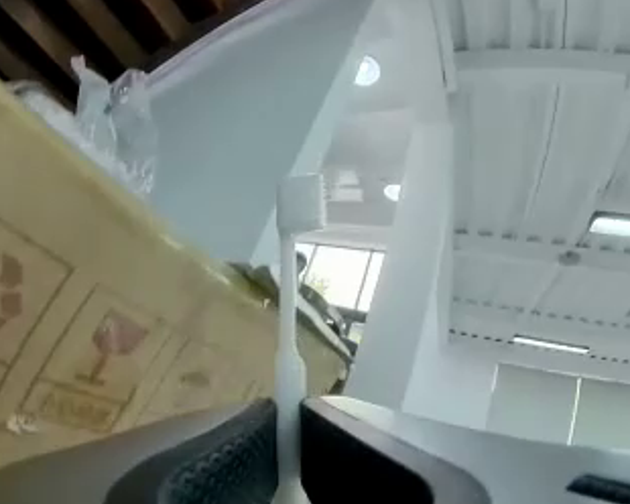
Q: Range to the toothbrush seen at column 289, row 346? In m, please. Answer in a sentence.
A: The z-distance from the camera to the toothbrush seen at column 289, row 346 is 0.11 m.
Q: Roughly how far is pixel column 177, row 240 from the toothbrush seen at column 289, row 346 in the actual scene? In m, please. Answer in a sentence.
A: The Euclidean distance from pixel column 177, row 240 to the toothbrush seen at column 289, row 346 measures 0.08 m.
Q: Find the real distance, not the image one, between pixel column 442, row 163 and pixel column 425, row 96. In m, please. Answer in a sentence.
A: The distance of pixel column 442, row 163 from pixel column 425, row 96 is about 0.41 m.
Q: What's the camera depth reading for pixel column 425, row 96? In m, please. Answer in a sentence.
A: In this image, the depth of pixel column 425, row 96 is roughly 1.64 m.
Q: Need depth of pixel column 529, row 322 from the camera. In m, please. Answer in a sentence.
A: Pixel column 529, row 322 appears at a camera distance of 4.19 m.
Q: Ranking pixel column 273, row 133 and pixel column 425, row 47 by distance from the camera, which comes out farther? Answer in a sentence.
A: Of the two, pixel column 273, row 133 and pixel column 425, row 47, the farther is pixel column 425, row 47.
